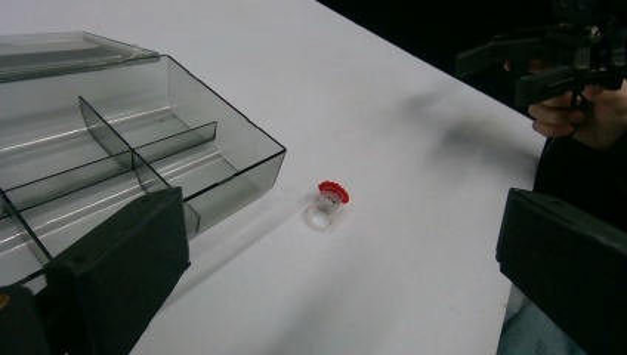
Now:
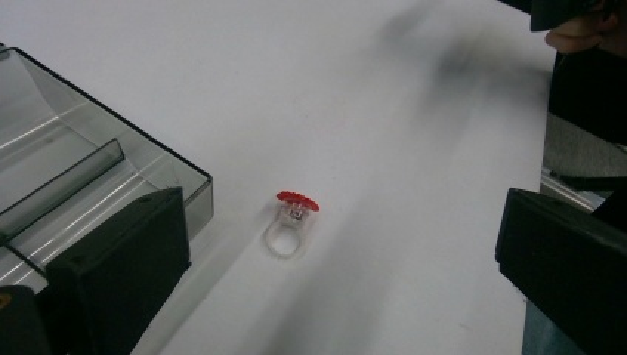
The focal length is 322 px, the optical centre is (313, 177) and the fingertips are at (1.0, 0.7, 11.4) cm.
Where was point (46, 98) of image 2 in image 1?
[169, 92]
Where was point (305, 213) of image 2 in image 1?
[338, 201]
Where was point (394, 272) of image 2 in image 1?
[401, 260]
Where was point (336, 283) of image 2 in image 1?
[355, 256]
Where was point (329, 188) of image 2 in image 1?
[356, 192]
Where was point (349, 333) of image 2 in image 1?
[363, 293]
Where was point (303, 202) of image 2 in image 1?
[339, 191]
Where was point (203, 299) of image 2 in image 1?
[251, 244]
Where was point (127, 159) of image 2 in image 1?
[216, 140]
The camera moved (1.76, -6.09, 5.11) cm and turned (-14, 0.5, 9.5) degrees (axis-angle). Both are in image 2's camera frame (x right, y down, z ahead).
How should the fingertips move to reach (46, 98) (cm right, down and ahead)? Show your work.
Same point in image 1: (169, 92)
Lens distortion: small
Corrected for the turn = (169, 92) rotated by (14, -0.5, -9.5) degrees = (132, 29)
Shift in x = 132 − 46 = 86 px
Pixels from centre = 132 − 313 = -181 px
Depth = (focal length × move right − pixels from centre × move ahead) / shift = (322 × 1.76 − (-181) × 5.11) / 86 = (566.72 − (-924.91)) / 86 = 1491.63 / 86 = 17.3 cm
Right of the camera ≈ -14.5 cm
Down from the camera ≈ -4.3 cm
From the fingertips = (right, down, depth) − fingertips = (-14.5, -4.3, 17.3) − (1.0, 0.7, 11.4) = (-15.5, -5.0, 5.9) cm
Is that point where the fingertips would close? no
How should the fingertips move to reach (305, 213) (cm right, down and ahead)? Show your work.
Same point in image 1: (338, 201)
Lens distortion: small
Corrected for the turn = (338, 201) rotated by (14, -0.5, -9.5) degrees = (333, 118)
Shift in y = 118 − 213 = -95 px
Pixels from centre = 118 − 177 = -59 px
Depth = (focal length × move down − pixels from centre × move ahead) / shift = (322 × (-6.09) − (-59) × 5.11) / (-95) = (-1960.98 − (-301.49)) / (-95) = -1659.49 / (-95) = 17.5 cm
Right of the camera = (x − centre x) × depth / focal length = (305 − 313) × 17.5 / 322 = -0.4 cm
Down from the camera = (y − centre y) × depth / focal length = (213 − 177) × 17.5 / 322 = 2.0 cm
From the fingertips = (right, down, depth) − fingertips = (-0.4, 2.0, 17.5) − (1.0, 0.7, 11.4) = (-1.4, 1.3, 6.1) cm
Is that point where the fingertips would close? no
